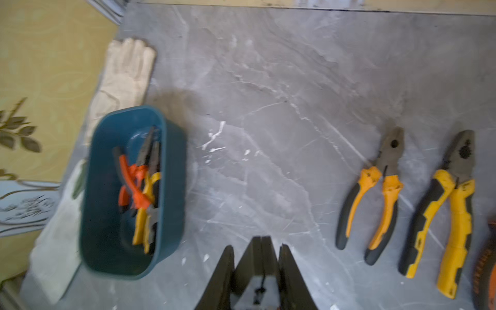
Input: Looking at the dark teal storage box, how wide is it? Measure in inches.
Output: approximately 6.7 in
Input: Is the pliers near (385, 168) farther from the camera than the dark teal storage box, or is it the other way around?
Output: the dark teal storage box
